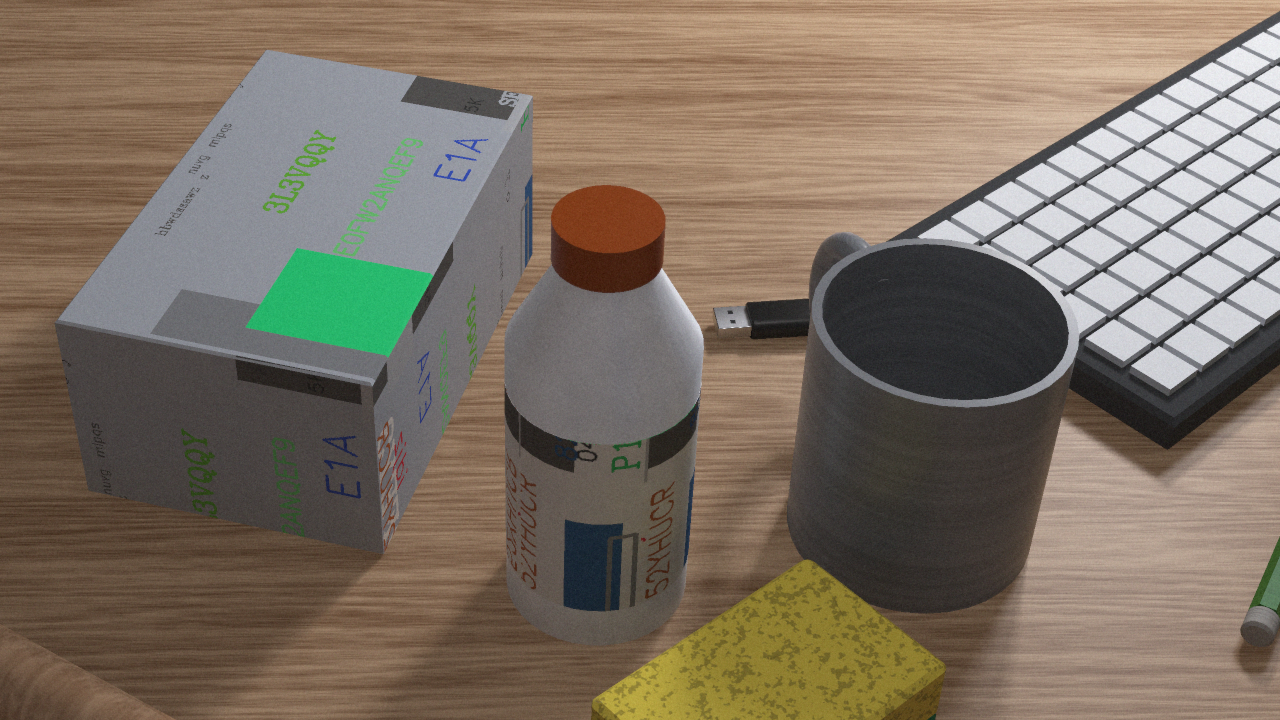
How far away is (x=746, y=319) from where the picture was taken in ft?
2.249

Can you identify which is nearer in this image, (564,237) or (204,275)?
(564,237)

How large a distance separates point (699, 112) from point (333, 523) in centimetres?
27.7

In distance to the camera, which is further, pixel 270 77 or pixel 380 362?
pixel 270 77

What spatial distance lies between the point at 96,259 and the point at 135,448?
0.134 m

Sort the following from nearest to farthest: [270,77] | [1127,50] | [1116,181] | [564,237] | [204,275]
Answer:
[564,237], [204,275], [270,77], [1116,181], [1127,50]

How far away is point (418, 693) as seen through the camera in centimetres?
56.0

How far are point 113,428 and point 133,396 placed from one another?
0.018m

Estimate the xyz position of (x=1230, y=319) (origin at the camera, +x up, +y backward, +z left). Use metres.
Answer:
(0.014, -0.679, -0.206)

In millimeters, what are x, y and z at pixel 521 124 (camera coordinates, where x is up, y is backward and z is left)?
(81, -667, 41)

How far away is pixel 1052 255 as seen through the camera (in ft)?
2.308

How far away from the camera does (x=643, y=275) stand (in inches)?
19.96

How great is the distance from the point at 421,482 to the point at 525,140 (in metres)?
0.130

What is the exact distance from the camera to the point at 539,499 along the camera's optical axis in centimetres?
54.5

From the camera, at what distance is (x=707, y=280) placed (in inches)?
28.05

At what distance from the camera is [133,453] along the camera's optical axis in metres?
0.600

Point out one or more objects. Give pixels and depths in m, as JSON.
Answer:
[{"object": "USB stick", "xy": [763, 319], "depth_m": 0.683}, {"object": "mug", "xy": [914, 459], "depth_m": 0.552}]

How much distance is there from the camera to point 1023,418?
0.547m
